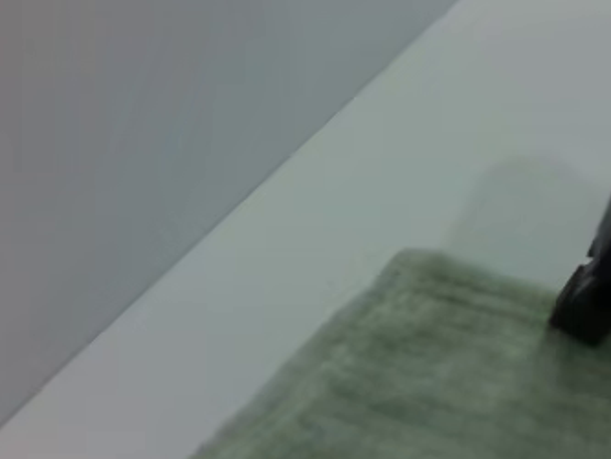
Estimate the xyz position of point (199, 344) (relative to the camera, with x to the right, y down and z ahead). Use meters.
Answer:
(-0.043, 0.046, 0.451)

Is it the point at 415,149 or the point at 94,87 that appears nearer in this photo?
the point at 94,87

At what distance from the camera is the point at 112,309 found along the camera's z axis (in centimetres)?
47.8

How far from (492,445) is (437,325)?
0.060 metres

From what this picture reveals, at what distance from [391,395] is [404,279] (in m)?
0.057

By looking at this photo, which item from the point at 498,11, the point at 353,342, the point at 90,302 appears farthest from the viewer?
the point at 498,11

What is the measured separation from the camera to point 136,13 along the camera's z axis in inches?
17.64

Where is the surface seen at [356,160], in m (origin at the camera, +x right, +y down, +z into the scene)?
(0.024, -0.032, 0.522)

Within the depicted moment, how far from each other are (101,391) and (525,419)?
0.570ft

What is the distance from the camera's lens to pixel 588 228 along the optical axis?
436 mm

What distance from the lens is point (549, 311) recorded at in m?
0.398

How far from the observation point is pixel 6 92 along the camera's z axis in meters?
0.413

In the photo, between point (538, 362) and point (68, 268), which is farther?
point (68, 268)

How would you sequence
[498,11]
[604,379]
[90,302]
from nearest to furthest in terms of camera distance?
[604,379]
[90,302]
[498,11]

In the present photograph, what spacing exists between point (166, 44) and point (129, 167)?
2.09 inches

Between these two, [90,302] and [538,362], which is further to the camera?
[90,302]

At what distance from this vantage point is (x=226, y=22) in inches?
19.13

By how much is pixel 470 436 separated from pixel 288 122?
213 mm

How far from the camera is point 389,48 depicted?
0.578m

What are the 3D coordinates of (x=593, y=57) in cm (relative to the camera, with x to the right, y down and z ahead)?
(13.6, -8.1, 53.0)

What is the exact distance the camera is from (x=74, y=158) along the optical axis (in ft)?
1.454

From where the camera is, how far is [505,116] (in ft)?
1.683
